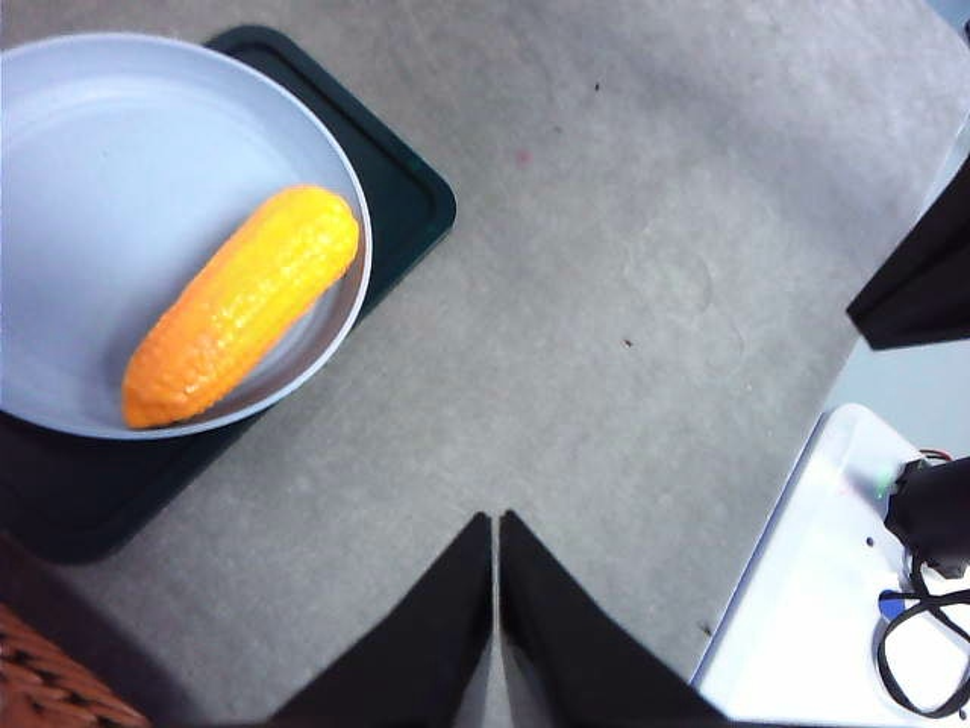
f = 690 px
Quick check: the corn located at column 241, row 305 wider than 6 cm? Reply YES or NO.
NO
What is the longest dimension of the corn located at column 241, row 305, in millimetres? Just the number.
135
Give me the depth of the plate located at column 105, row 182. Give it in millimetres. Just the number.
336
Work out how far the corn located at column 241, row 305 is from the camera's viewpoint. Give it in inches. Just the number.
11.5
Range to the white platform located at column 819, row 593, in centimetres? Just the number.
39.8
